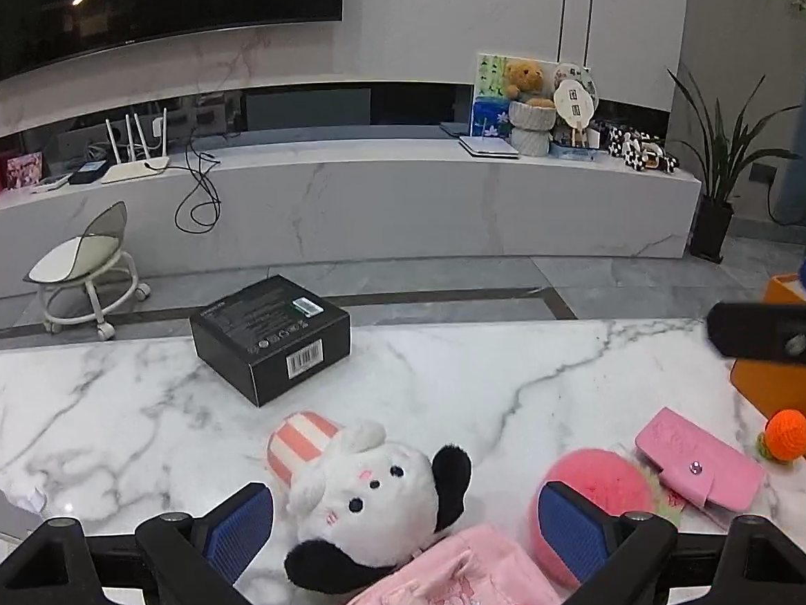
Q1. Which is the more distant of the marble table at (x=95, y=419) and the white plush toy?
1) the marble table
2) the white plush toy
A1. 1

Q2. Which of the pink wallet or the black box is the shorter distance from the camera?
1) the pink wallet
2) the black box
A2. 1

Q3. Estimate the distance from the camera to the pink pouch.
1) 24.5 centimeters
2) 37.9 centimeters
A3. 1

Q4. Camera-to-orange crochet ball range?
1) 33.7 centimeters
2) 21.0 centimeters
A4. 1

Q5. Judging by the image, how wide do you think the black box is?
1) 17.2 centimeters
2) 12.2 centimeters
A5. 2

